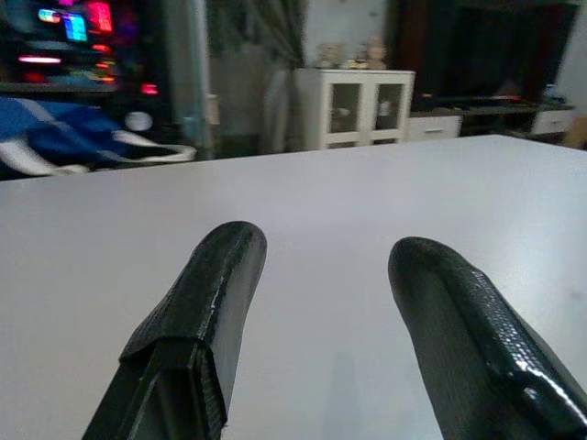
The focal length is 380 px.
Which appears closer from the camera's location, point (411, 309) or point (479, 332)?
point (479, 332)

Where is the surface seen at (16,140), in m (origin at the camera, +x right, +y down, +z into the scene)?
(-0.500, -0.139, 0.662)

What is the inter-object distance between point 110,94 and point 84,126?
0.563ft

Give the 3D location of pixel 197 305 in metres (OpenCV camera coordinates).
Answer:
(-0.018, 0.015, 0.066)

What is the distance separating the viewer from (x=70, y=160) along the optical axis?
0.735 metres

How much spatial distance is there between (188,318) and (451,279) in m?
0.051

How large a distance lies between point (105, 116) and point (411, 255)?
2.866 feet

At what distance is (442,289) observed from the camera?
7.5 cm

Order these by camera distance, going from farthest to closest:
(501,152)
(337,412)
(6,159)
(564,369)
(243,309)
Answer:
(501,152) > (6,159) > (337,412) > (243,309) > (564,369)

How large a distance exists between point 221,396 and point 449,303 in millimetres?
46

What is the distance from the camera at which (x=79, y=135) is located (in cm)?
75.4

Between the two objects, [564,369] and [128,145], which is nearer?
[564,369]

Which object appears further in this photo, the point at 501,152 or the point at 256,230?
the point at 501,152

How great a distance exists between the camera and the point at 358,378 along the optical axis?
23.6 centimetres

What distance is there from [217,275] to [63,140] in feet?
2.640

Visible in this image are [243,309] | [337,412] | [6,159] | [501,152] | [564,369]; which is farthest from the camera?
[501,152]

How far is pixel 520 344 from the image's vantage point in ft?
0.200

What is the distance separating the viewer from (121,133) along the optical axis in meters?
0.824

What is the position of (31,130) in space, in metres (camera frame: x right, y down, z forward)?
(-0.491, -0.163, 0.686)

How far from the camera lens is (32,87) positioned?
0.870 meters

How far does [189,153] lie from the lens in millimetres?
823

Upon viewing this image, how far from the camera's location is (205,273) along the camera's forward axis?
0.074 metres

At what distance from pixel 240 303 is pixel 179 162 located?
774 mm
